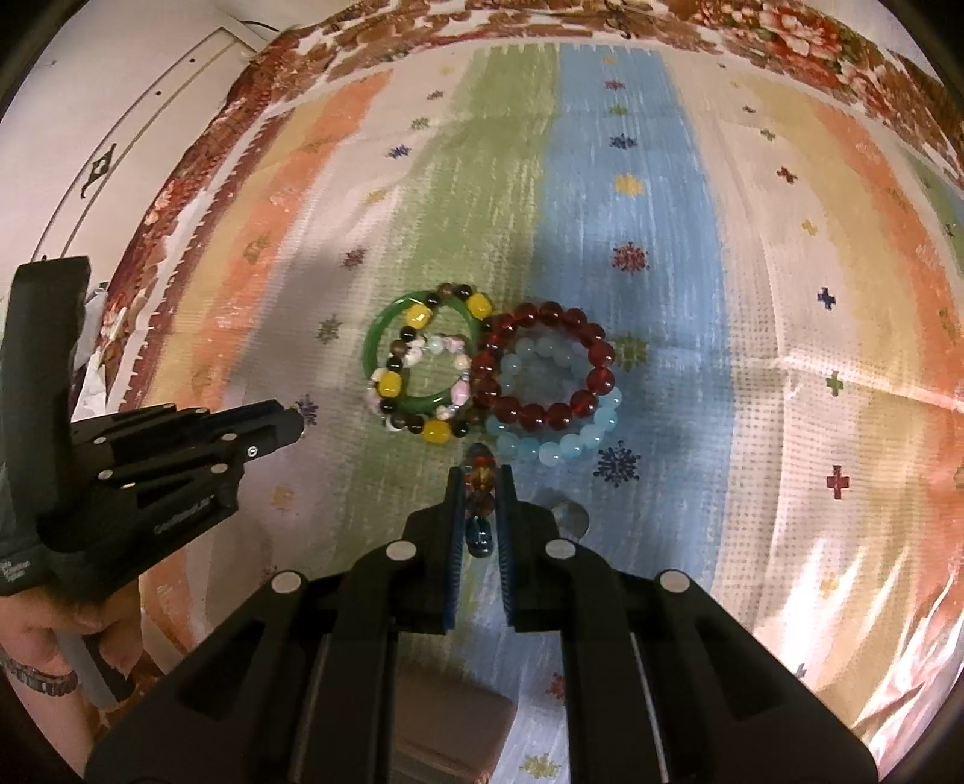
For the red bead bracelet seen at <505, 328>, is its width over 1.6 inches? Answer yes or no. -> yes
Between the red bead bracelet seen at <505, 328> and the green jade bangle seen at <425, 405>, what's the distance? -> 2.4 inches
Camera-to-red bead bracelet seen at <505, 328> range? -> 7.6 inches
